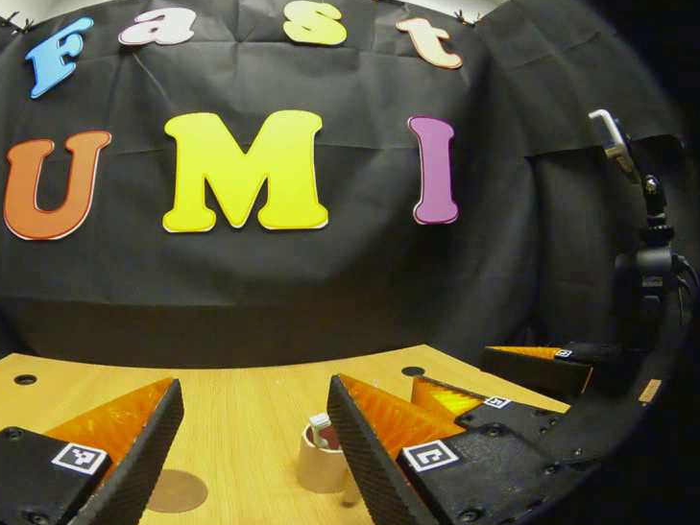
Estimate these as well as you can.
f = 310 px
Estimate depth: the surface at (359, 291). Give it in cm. 67.0 centimeters
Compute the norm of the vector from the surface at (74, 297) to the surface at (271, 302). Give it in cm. 41.4 centimeters
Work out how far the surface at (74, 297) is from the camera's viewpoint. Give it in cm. 41.8 centimeters
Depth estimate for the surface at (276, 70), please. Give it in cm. 57.5 centimeters
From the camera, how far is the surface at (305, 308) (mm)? 624 millimeters
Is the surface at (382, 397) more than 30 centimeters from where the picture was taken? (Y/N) N
